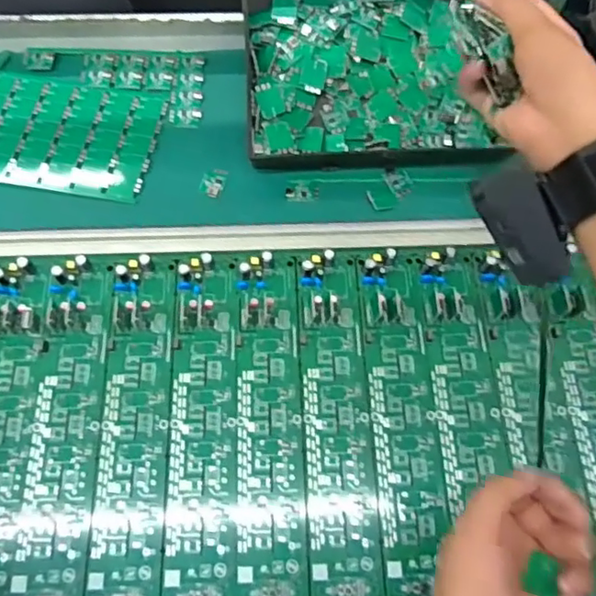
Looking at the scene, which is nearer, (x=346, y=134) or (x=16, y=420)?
(x=16, y=420)

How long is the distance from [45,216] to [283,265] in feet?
0.66

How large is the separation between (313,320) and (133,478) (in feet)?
0.57

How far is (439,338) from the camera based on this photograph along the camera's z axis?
449 millimetres

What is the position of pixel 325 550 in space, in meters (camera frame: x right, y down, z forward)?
(0.018, 0.167, 0.389)

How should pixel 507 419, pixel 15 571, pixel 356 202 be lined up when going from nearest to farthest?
pixel 15 571 < pixel 507 419 < pixel 356 202

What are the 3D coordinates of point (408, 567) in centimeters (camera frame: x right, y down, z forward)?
(7.2, 17.7, 38.6)

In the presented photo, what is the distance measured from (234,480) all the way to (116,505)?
0.268 ft

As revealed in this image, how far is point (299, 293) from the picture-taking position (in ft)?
1.51

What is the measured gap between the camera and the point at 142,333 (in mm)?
443

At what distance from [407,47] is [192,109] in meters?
0.20

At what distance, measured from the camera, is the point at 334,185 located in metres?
0.48

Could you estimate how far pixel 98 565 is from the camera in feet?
1.25

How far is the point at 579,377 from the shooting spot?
442mm

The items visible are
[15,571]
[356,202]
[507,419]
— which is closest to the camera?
[15,571]

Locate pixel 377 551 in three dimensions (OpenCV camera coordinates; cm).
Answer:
(5.3, 16.8, 39.1)

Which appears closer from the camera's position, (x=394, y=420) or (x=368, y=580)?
(x=368, y=580)

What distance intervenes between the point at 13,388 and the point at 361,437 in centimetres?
25.9

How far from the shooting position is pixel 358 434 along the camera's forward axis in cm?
41.8

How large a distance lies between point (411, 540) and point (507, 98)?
292mm

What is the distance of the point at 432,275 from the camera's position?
465mm

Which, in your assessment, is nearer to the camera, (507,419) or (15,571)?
(15,571)

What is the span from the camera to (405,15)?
1.620 ft
